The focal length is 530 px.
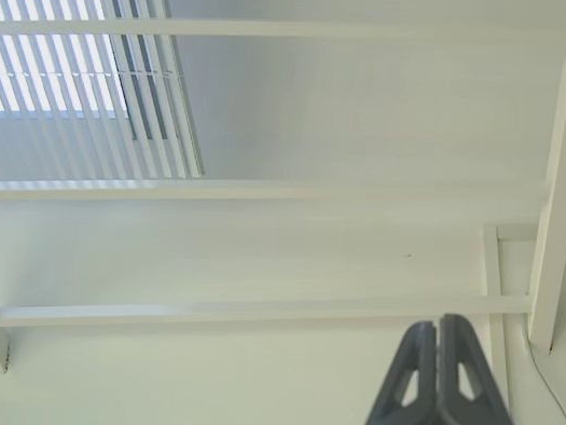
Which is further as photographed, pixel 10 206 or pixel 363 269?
pixel 10 206

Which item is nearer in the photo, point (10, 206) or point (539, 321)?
point (539, 321)

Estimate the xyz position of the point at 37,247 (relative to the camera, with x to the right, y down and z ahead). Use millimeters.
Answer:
(-412, 67, 1047)

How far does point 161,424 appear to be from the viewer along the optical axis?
2.941ft

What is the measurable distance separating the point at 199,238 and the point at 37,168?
0.258 metres

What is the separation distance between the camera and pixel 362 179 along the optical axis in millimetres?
1052

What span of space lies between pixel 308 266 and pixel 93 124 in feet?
1.273

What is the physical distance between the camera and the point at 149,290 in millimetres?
983

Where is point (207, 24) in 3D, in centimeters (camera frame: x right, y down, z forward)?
(-8.5, -22.6, 72.0)

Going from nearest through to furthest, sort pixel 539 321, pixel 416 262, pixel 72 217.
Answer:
pixel 539 321, pixel 416 262, pixel 72 217

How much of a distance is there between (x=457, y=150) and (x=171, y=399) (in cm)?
67.9

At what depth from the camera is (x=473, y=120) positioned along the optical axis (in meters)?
0.979

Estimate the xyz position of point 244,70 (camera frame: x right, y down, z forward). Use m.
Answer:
(-0.061, -0.247, 1.021)

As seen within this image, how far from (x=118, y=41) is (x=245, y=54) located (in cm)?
24.8

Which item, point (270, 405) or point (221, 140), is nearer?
point (270, 405)

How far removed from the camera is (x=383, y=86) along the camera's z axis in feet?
3.241

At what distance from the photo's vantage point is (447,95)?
3.180ft

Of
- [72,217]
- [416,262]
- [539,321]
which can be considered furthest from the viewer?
[72,217]

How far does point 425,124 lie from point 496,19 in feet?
0.722

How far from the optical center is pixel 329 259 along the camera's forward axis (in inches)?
37.67

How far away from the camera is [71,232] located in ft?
3.439

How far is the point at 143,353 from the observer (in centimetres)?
94.9

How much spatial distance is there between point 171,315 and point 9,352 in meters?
0.271
